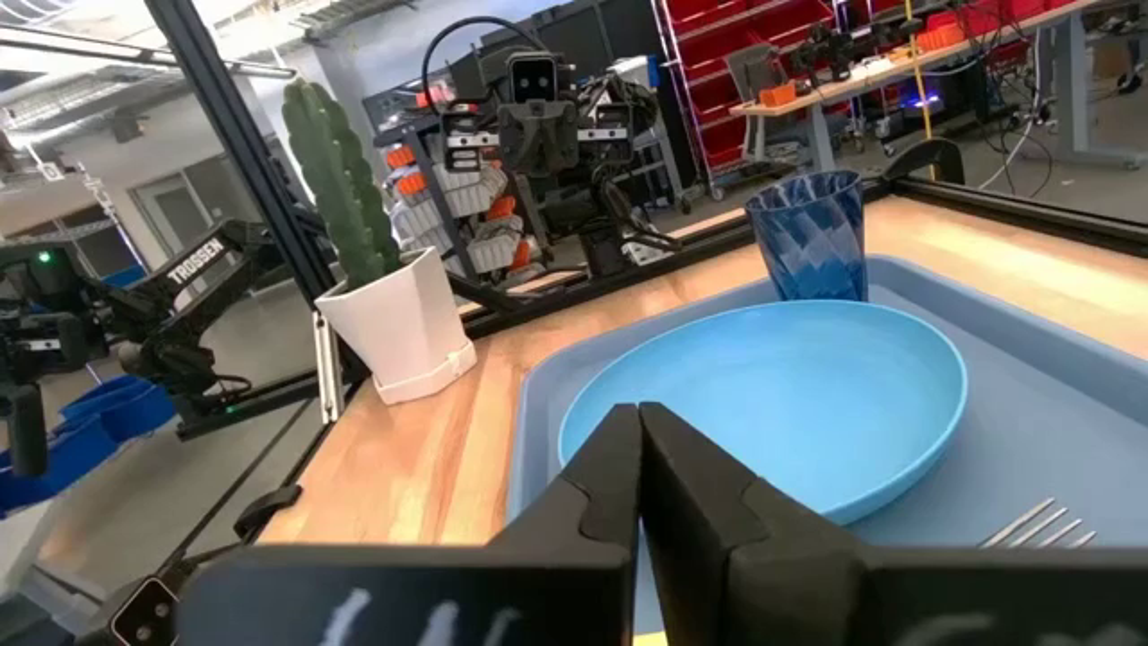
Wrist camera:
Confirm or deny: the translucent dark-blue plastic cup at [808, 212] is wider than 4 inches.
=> No
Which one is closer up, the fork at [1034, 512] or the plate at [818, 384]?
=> Looks like the fork.
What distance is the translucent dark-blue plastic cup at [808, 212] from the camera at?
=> Around 42.1 centimetres.
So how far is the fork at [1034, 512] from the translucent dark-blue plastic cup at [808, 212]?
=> Best guess: 23.6 centimetres.
